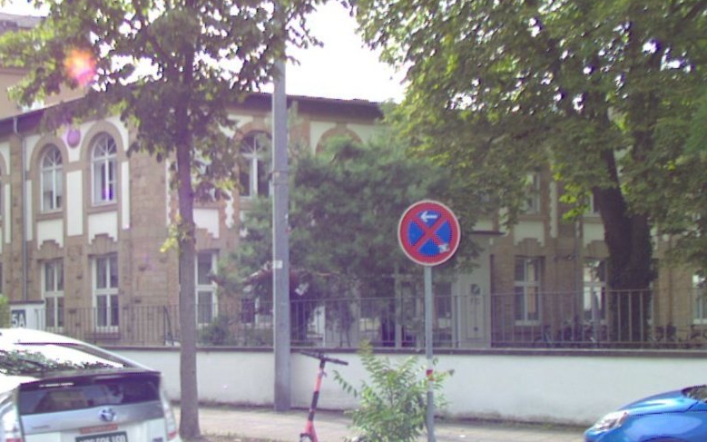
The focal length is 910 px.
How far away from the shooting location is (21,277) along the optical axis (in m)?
27.5

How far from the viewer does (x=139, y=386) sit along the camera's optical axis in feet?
13.7

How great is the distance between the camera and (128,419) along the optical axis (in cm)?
413

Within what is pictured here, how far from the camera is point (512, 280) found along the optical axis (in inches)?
1220

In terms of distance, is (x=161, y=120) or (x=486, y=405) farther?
(x=486, y=405)

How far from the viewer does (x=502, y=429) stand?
1240 cm

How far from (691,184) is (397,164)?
6.07 meters

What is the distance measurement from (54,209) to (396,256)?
1271cm

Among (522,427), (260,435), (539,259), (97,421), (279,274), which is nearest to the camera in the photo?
(97,421)

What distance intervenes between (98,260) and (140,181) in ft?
9.68

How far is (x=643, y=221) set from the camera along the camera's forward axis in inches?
894

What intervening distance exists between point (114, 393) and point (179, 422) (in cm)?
35

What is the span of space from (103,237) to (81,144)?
300 cm

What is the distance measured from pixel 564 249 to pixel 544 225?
1.03 metres

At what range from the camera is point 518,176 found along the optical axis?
21.1m

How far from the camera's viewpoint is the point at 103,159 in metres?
26.2

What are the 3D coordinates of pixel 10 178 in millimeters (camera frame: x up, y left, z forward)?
(1444, 11050, 28138)

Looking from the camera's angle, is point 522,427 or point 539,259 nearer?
point 522,427

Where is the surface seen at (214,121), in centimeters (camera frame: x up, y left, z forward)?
(114, 163, 1064)

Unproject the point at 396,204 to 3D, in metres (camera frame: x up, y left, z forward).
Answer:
(0.32, -0.87, 20.49)

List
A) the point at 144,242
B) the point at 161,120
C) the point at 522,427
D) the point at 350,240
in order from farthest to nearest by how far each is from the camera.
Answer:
the point at 144,242 > the point at 350,240 > the point at 522,427 > the point at 161,120

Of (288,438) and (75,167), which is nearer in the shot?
(288,438)

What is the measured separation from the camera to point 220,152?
1075 centimetres
